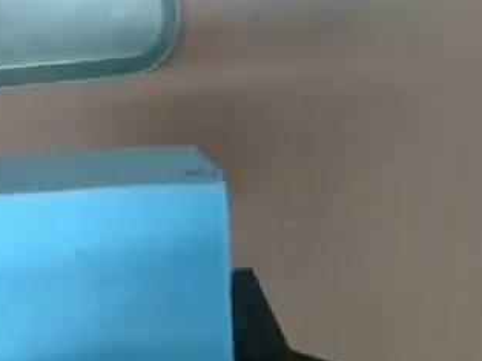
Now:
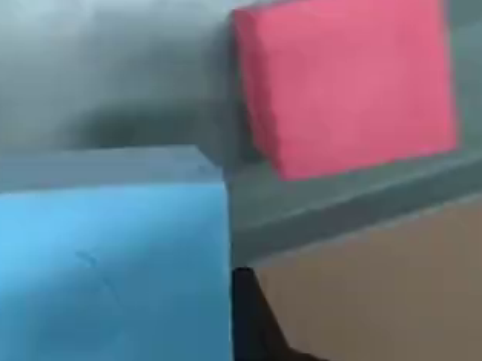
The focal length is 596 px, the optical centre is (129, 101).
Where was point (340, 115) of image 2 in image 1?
out of view
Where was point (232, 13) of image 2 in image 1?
out of view
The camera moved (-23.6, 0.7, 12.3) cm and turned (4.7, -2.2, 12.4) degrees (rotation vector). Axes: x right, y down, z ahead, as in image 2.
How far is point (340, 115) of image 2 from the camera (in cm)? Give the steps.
In image 1: out of view, so can't triangulate
Depth ≈ 19.7 cm
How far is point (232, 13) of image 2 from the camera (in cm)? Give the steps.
In image 1: out of view, so can't triangulate
Depth ≈ 25.1 cm
